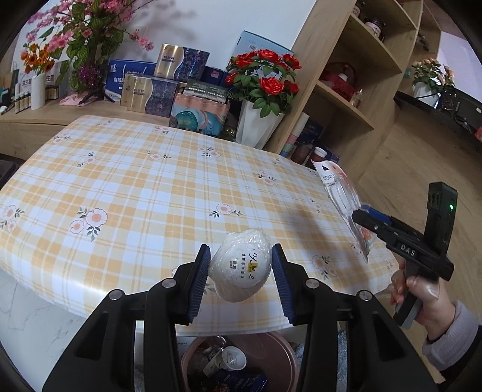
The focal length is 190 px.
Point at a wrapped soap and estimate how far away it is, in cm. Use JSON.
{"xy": [241, 268], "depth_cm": 10.9}
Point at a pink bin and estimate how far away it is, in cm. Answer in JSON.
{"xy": [283, 349], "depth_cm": 32.2}
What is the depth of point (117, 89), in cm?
64.2
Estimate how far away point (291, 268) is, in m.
0.094
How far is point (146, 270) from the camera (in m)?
0.213
